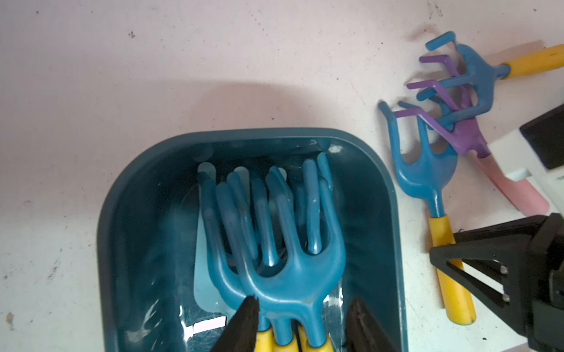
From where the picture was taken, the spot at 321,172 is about 164 mm away.
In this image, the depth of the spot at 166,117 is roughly 180 mm.
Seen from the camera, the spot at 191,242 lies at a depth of 180 mm.
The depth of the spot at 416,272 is 220 mm.
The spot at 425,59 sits 222 mm from the camera.
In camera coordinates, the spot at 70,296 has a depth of 167 mm.
